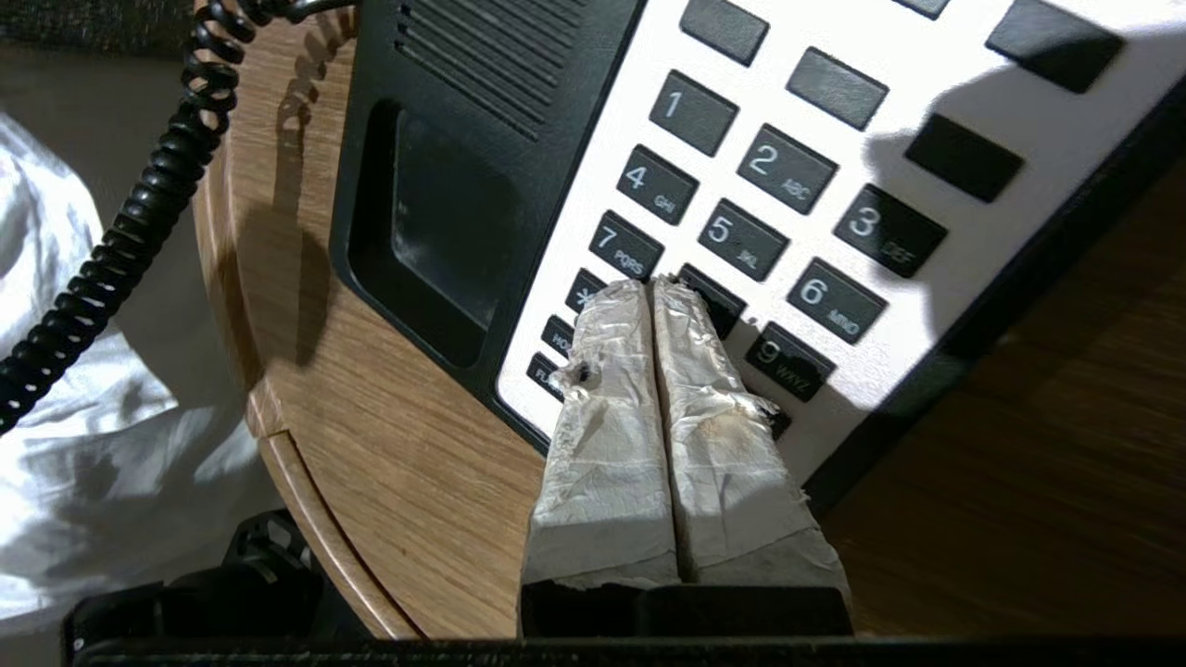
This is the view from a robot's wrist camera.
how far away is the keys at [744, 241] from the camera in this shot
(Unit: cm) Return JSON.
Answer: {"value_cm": 11.1}
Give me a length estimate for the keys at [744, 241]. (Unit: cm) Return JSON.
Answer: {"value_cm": 1.5}
